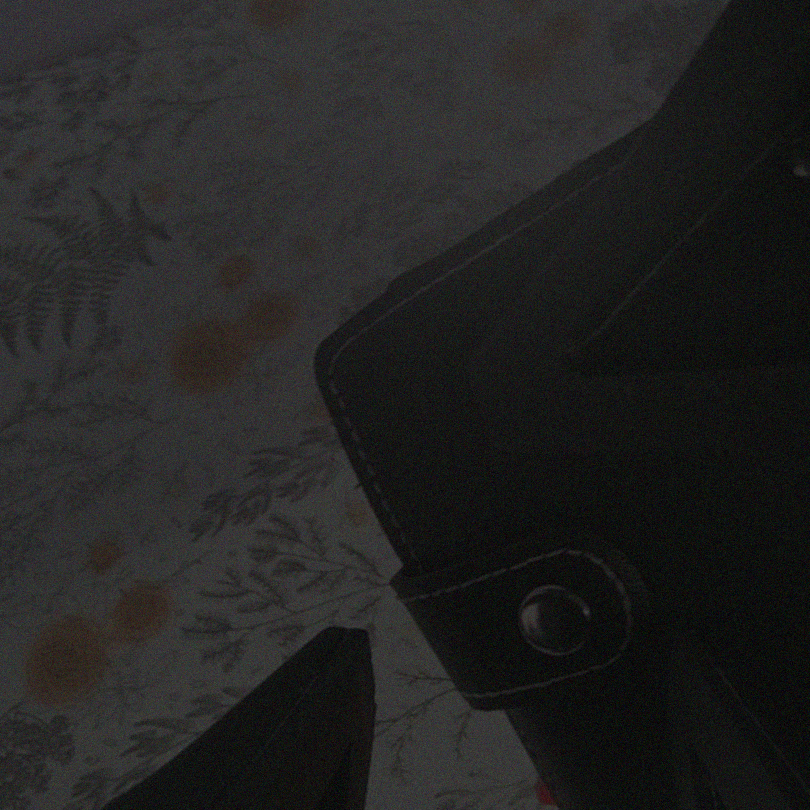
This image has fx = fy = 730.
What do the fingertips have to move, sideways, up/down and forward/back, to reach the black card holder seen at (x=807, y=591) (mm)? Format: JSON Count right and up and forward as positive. {"right_mm": 34, "up_mm": 14, "forward_mm": -1}
